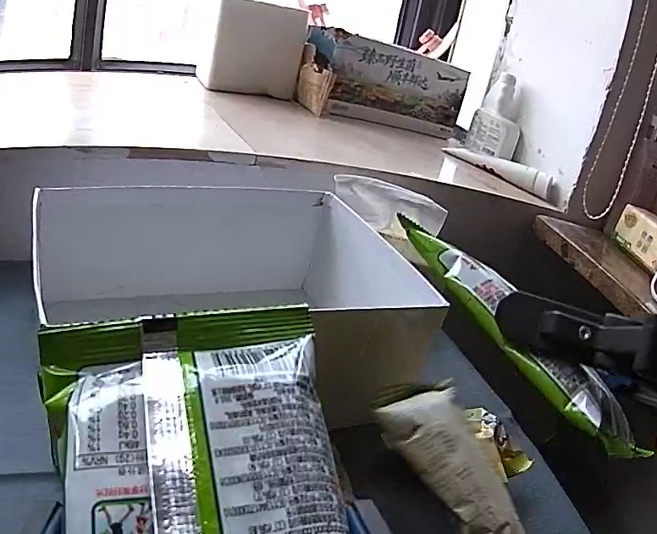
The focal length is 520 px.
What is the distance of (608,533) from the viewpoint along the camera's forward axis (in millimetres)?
1146

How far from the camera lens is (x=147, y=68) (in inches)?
38.31

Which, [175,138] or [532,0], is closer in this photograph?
[175,138]

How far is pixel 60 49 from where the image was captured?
2.943 feet

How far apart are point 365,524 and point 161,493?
1.74 inches

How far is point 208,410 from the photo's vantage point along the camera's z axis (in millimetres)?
116

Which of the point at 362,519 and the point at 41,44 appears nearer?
the point at 362,519

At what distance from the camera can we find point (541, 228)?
784 millimetres

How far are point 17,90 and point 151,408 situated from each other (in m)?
0.783

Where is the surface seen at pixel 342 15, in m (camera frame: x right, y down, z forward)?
(0.061, -0.588, 1.121)

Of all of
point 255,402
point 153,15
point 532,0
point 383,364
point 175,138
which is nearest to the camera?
point 255,402

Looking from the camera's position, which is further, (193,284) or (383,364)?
(193,284)

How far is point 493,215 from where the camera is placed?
765 millimetres

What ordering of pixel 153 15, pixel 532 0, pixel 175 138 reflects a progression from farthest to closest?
pixel 153 15
pixel 532 0
pixel 175 138

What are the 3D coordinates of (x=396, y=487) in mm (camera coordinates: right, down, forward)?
(57, 164, 371)

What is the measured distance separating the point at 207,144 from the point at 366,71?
445mm

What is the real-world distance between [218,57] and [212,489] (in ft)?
2.880

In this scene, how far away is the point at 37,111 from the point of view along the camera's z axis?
585 millimetres

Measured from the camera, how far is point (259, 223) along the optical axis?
516mm

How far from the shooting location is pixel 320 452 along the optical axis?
11.4 centimetres

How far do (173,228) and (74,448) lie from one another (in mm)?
387

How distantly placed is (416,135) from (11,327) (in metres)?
0.793

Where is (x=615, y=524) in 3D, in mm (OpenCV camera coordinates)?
(850, 640, 1175)
